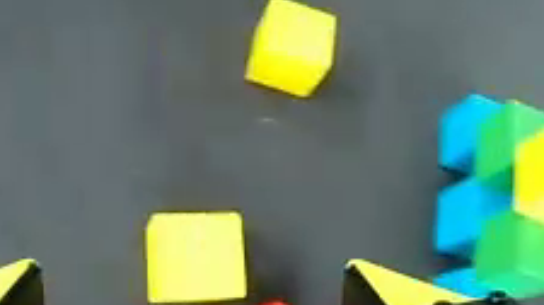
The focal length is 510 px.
If a scanner swept across the photo starting from its right edge, which would it reach first, the yellow cube at pixel (296, 37) or the green cube at pixel (521, 255)?
The green cube
Which is nearer to bumping into the bottom border of the picture: the green cube at pixel (521, 255) or the blue cube at pixel (463, 122)?
The green cube
If the yellow cube at pixel (296, 37) tows the green cube at pixel (521, 255) behind it, which way is the pair heading in the image, right or left?
Left
Suppose a sound pulse were emitted from the camera. Which would it hit sooner, the green cube at pixel (521, 255) or the blue cube at pixel (463, 122)?
The green cube
To move the blue cube at pixel (463, 122) farther from the frame's centre, would a left or right pan of the camera help?
Left
